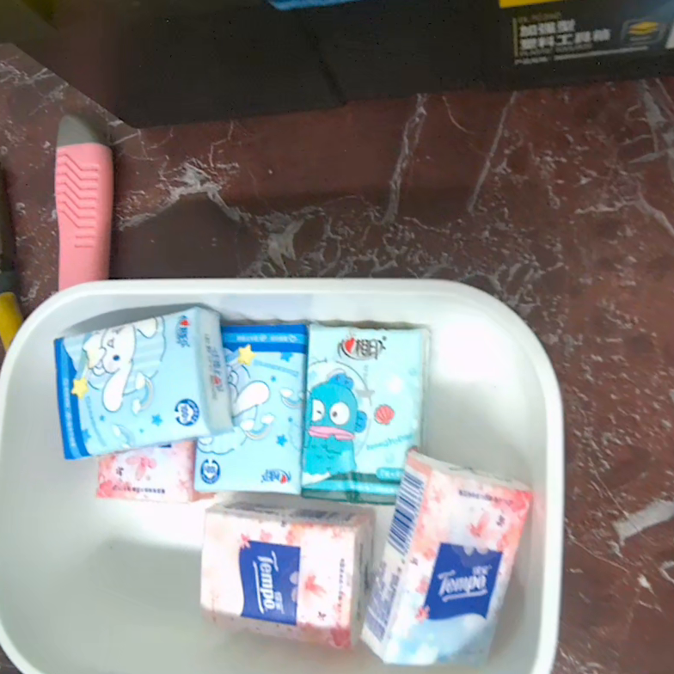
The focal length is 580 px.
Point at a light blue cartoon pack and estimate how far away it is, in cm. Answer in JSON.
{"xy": [140, 376], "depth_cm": 25.2}
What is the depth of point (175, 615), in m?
0.30
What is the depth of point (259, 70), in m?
0.26
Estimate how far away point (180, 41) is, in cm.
23.9
